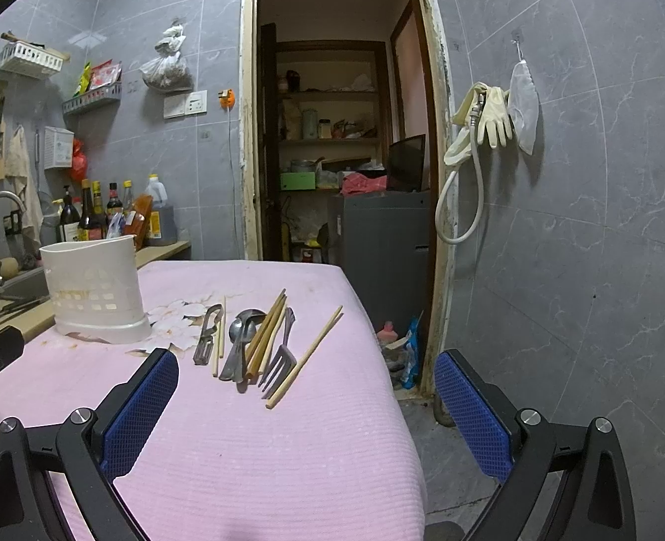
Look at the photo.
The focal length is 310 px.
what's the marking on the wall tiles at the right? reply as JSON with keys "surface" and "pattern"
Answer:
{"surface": "grey wall tiles", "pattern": "thin pale marble-like veins"}
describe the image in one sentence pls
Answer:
A two-jawed gripper faces a pink-covered table with chopsticks, spoons, a fork and a white plastic holder on it, in a grey-tiled kitchen with an open doorway to a room with shelves.
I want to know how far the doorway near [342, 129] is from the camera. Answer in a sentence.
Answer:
That's 2149 millimetres.
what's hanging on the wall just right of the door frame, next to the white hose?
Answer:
It's a pair of pale cream rubber gloves.
